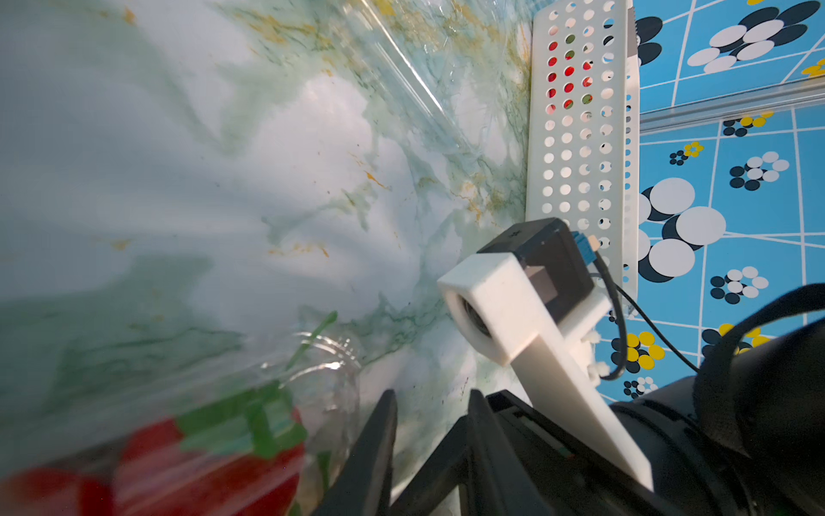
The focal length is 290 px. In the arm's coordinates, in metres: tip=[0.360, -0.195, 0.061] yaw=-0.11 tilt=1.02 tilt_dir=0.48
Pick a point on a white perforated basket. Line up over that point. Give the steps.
White perforated basket: pixel (582, 155)
Spot straight below the gripper: (338, 371)
Offset right in the picture ≈ 0.203 m
Offset up in the picture ≈ 0.125 m
Picture right, in the arm's axes = (cos(yaw), sin(yaw)) = (cos(-0.11), sin(-0.11)) = (0.994, -0.110)
Picture up, in the arm's axes = (-sin(yaw), cos(yaw)) = (0.110, 0.994)
Move = offset right × picture right + offset up × picture up = 0.203 × (0.994, -0.110) + 0.125 × (0.110, 0.994) = (0.216, 0.102) m
Goal = tip + move = (0.360, -0.195) + (0.216, 0.102) = (0.576, -0.093) m
Length of the move = √(0.216² + 0.102²) = 0.239 m
Already lined up (within 0.02 m)? 0.239 ≥ 0.02, so no
